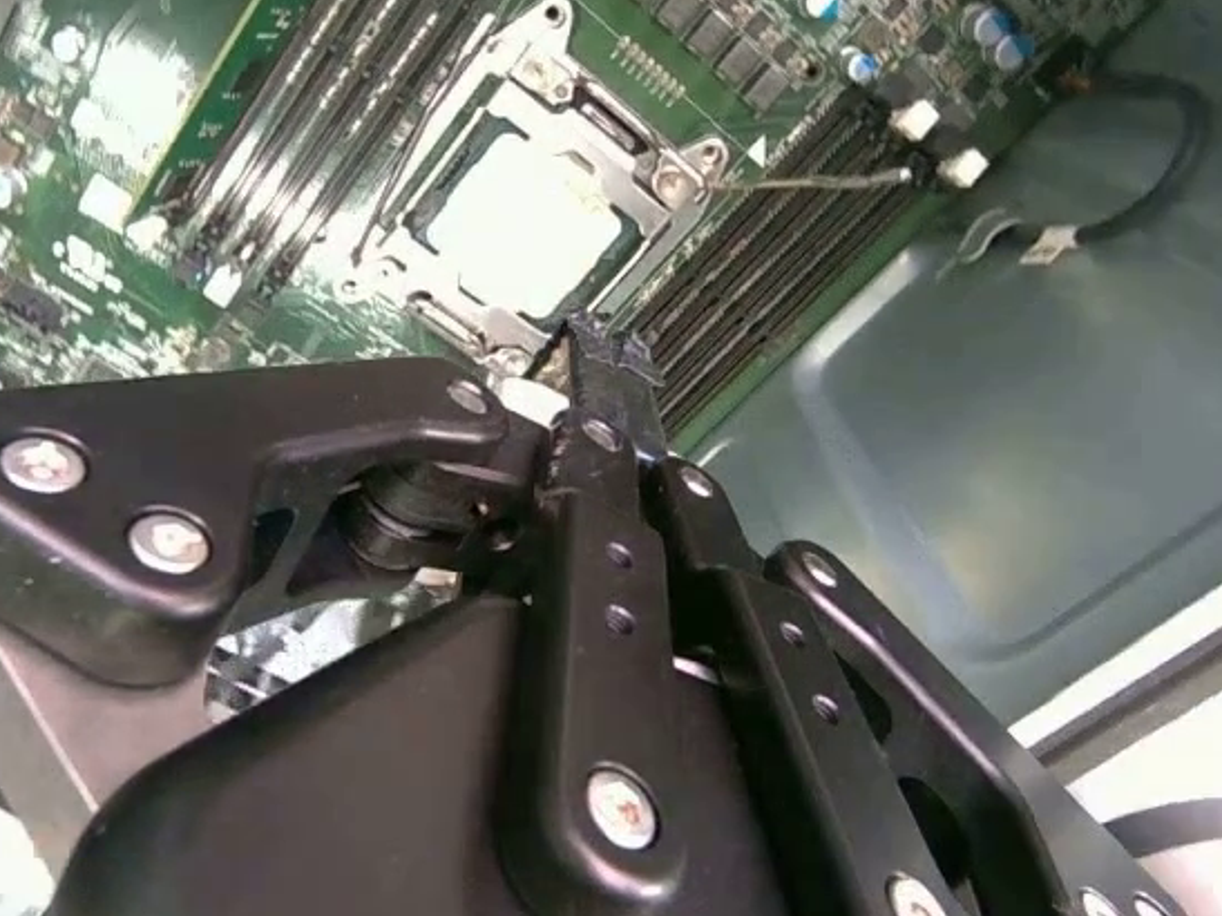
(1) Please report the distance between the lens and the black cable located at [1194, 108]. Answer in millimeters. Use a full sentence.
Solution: The black cable located at [1194, 108] sits 190 millimetres from the camera.
